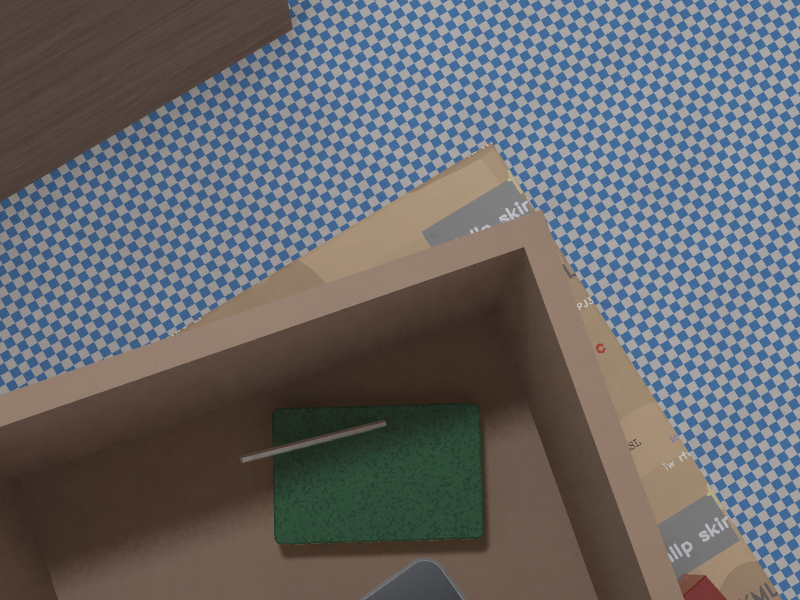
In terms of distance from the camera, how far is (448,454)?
96.5cm

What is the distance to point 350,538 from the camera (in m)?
0.959

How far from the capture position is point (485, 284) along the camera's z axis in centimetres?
86.7

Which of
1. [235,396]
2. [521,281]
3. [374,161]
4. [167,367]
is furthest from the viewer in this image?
[374,161]

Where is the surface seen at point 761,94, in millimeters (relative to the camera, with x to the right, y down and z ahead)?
(338, -192, 1708)

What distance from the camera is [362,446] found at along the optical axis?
966 millimetres

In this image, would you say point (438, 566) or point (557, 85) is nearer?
point (438, 566)

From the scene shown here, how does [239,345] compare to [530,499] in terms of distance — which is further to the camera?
[530,499]

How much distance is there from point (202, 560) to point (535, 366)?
0.221 m

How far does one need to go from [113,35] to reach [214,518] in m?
0.587

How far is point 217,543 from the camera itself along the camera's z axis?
98.5cm

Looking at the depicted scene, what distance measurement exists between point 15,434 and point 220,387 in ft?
0.401

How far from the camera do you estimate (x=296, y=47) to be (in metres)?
1.712

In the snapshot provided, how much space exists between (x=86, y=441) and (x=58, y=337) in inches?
29.79

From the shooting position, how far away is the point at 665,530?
990 mm

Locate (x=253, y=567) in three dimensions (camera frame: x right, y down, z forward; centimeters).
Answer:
(-7.9, 14.4, 98.3)

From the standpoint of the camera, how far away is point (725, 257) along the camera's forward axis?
5.532 feet
